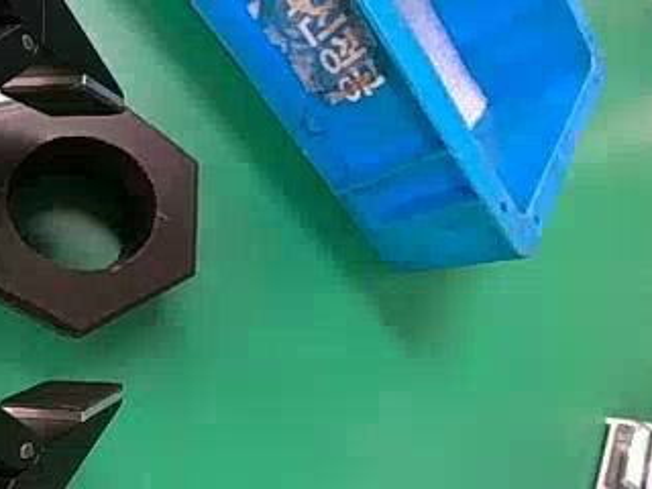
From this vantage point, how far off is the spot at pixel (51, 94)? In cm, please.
About 13.0 cm.
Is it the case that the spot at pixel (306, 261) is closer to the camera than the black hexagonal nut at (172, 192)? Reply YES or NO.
NO
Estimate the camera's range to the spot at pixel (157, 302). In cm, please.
The camera is 22.4 cm from the spot at pixel (157, 302).
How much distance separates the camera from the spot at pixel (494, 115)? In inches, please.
Maybe 15.3 in.
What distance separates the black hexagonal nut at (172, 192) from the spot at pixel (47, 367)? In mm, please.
My estimate is 96 mm.
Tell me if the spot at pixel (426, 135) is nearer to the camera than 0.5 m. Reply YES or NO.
YES
